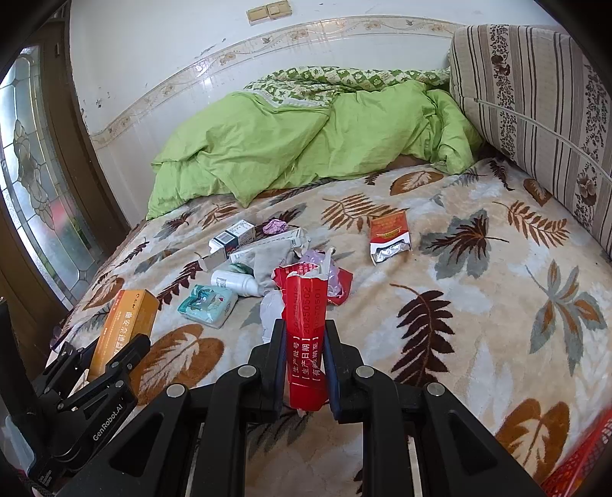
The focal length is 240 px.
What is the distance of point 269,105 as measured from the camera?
57.3 centimetres

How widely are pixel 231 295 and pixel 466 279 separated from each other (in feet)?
0.93

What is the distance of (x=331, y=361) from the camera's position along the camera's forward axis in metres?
0.08

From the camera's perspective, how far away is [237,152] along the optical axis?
54.5 centimetres

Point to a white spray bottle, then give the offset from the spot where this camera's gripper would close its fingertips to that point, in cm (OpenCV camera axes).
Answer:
(233,282), offset (-8.9, -1.2, 16.6)

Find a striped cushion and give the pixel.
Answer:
[536, 103]

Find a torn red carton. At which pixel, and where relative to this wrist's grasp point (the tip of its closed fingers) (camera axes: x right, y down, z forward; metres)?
[306, 329], offset (0.001, -0.008, -0.028)

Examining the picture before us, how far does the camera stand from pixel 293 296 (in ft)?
0.35

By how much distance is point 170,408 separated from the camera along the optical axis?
52mm

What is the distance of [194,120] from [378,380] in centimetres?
83.8

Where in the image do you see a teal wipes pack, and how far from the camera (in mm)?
(209,305), 269 mm

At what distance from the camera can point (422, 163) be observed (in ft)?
1.84

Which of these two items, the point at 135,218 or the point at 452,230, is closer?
the point at 452,230

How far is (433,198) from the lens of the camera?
1.118 feet

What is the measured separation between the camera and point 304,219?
433 mm

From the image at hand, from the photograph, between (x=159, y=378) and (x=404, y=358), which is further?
(x=159, y=378)

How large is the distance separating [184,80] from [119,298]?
1.00 m

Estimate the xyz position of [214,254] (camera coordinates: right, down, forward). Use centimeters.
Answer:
(-14.0, -1.5, 35.8)

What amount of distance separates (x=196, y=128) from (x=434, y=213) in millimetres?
677

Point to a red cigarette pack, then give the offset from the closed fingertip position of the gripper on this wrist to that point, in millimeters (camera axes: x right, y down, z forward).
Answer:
(389, 237), offset (112, -71, 159)

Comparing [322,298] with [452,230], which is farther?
[452,230]

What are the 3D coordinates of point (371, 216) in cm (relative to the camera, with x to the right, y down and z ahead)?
(11.6, -7.8, 37.2)

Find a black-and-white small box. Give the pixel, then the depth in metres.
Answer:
[233,237], 0.379 metres
